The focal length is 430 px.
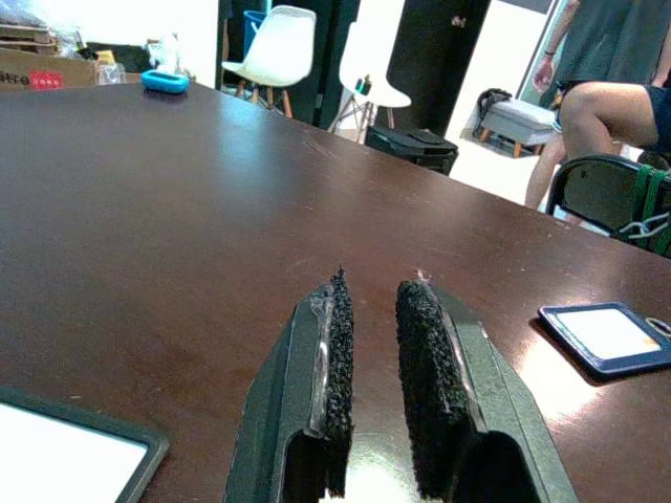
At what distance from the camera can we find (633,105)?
3.425 feet

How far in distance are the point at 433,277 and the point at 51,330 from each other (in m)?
0.282

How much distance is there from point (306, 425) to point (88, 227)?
0.333 metres

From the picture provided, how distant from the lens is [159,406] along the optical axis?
0.692 feet

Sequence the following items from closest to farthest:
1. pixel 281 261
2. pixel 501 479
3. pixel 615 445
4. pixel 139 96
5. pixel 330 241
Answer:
pixel 501 479
pixel 615 445
pixel 281 261
pixel 330 241
pixel 139 96

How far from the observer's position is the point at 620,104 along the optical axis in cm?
105.6

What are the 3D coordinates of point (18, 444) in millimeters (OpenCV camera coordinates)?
(-132, 83, 177)

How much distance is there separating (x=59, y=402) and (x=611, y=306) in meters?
0.417

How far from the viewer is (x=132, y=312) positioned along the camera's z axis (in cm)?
26.2

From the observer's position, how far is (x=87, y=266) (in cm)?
29.4

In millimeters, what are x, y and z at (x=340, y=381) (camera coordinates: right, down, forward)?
(1, 25, 76)

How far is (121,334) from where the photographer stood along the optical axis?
24.5 cm

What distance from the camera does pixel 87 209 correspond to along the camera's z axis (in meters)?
0.359

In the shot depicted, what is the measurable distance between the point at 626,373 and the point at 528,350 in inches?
2.80

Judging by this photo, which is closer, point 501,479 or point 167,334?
point 501,479

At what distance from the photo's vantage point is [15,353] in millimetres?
219

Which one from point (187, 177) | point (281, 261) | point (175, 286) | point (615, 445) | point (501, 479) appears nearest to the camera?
point (501, 479)

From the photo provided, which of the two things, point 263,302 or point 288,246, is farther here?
point 288,246

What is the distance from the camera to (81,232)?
329 mm

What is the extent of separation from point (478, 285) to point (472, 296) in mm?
23

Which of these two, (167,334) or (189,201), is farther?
(189,201)

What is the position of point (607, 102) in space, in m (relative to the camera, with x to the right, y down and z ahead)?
(0.689, -0.363, 1.068)

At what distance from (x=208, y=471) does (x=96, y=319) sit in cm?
12.3
